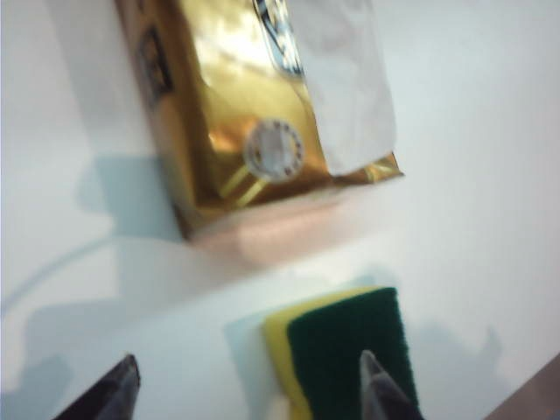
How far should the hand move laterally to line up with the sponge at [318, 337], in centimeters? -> It's 2.3 cm right.
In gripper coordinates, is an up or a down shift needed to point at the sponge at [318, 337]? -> Go down.
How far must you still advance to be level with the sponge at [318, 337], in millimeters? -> Something like 68 mm.
